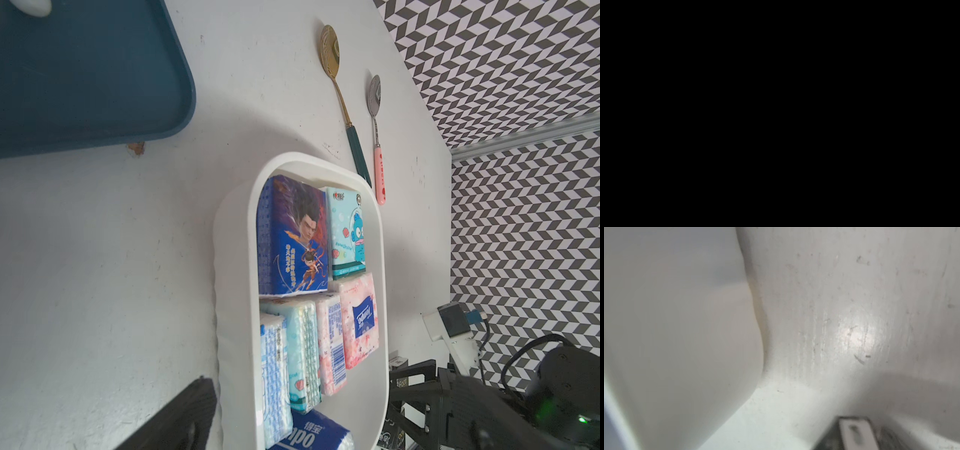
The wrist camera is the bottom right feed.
- Distance of the white plastic storage box near [653, 274] from the lens?
a) 3.2 centimeters b) 5.0 centimeters c) 7.7 centimeters
- c
- What margin of depth does the spot at pixel [905, 414] have over the spot at pixel [889, 233]?
a) 2.2 centimeters b) 1.1 centimeters
- a
- What's the depth to the spot at pixel [957, 399]?
a) 8.0 centimeters b) 5.4 centimeters
- a
- Could you estimate how far the spot at pixel [809, 290] is from the camera?
a) 5.8 centimeters b) 9.9 centimeters
- b
- How far into the scene is the spot at pixel [844, 429], counting from the camera?
a) 15.9 centimeters b) 8.9 centimeters
- b
